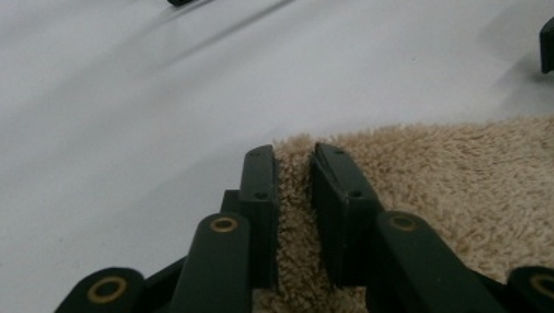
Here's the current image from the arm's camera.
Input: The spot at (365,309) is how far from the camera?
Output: about 3.4 inches
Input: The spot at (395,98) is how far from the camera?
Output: about 5.5 inches
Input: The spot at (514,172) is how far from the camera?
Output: about 4.1 inches
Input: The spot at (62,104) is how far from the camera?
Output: about 4.7 inches
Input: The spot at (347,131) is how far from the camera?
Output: about 5.1 inches
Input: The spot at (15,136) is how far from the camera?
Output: about 4.4 inches
